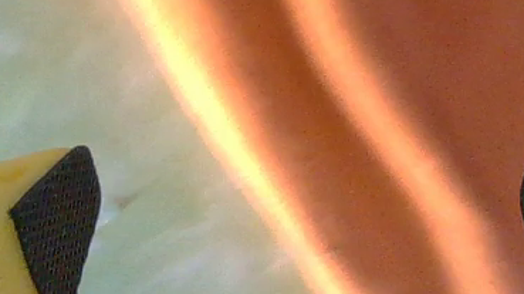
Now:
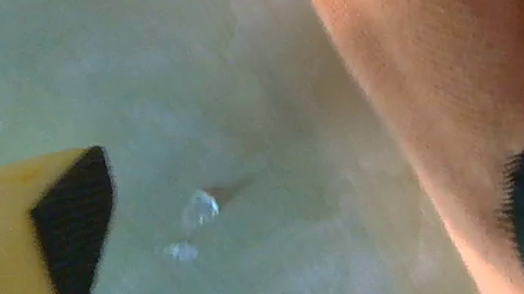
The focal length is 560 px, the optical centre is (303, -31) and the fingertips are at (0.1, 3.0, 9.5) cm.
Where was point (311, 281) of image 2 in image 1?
[185, 271]
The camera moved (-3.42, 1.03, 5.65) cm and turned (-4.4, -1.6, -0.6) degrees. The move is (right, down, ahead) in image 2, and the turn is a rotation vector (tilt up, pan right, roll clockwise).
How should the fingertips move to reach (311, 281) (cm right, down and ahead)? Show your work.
Match in image 1: (185, 271)
Lens distortion: small
Without the rotation = (185, 271) rotated by (4.4, 1.6, 0.6) degrees = (202, 215)
Disparity in x = 202 − 311 = -109 px
Pixels from centre = 202 − 303 = -101 px
Depth = (focal length × move right − pixels from centre × move ahead) ÷ disparity = (560 × (-3.42) − (-101) × 5.65) ÷ (-109) = (-1915.2 − (-570.65)) ÷ (-109) = -1344.55 ÷ (-109) = 12.3 cm
Right of the camera = (x − centre x) × depth ÷ focal length = (311 − 303) × 12.3 ÷ 560 = 0.2 cm
Down from the camera = (y − centre y) × depth ÷ focal length = (281 − (-31)) × 12.3 ÷ 560 = 6.9 cm
Offset = (right, down, depth) − fingertips = (0.2, 6.9, 12.3) − (0.1, 3.0, 9.5) = (0.1, 3.9, 2.8) cm
Would the fingertips close on that exact spot? no
